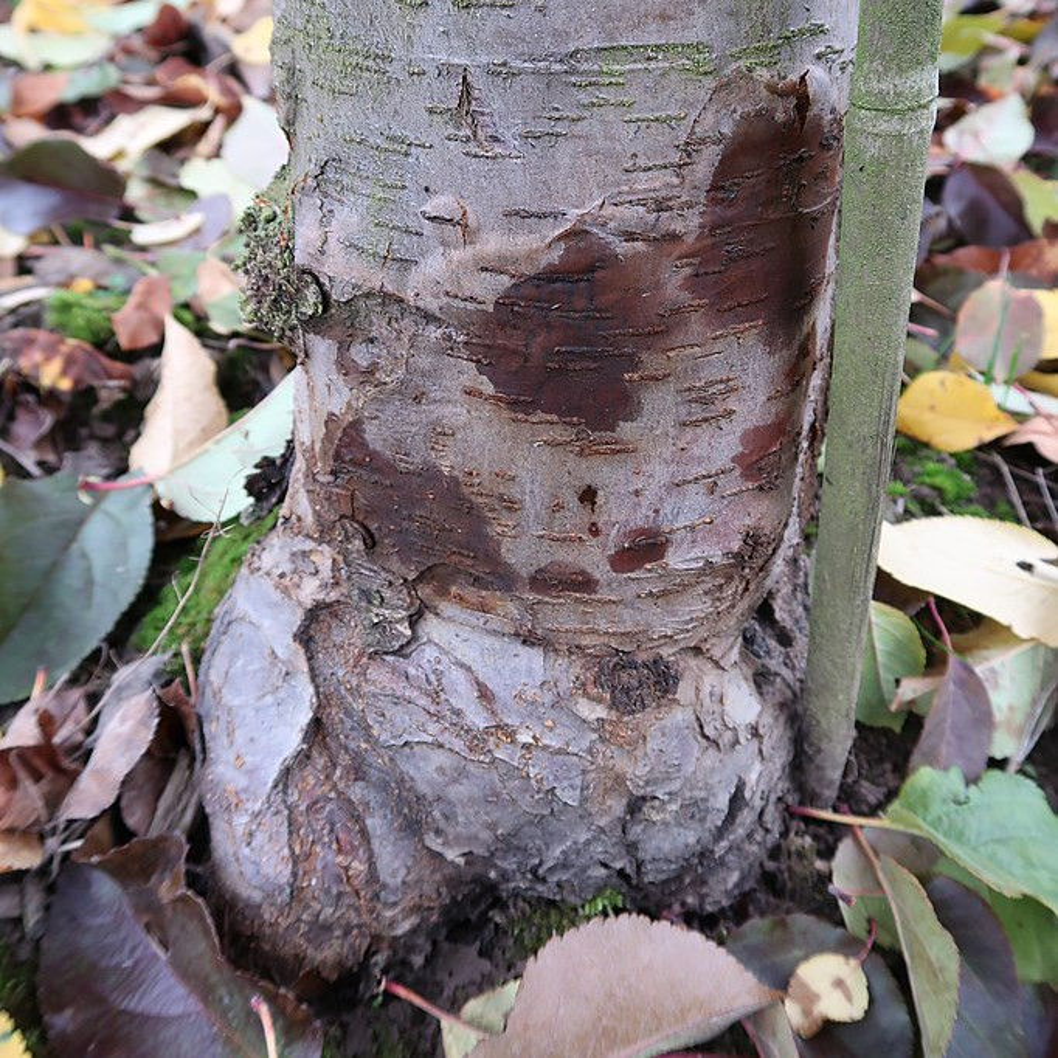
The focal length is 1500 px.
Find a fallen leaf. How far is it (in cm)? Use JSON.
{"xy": [625, 993], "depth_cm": 27.2}
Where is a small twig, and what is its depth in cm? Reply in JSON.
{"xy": [186, 593], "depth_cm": 35.6}
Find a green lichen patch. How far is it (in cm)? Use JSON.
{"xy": [275, 272], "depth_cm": 28.4}
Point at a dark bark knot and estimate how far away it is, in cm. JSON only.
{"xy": [636, 681], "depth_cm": 29.9}
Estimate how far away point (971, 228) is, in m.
0.471
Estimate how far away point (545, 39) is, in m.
0.242
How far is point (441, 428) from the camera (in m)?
0.275
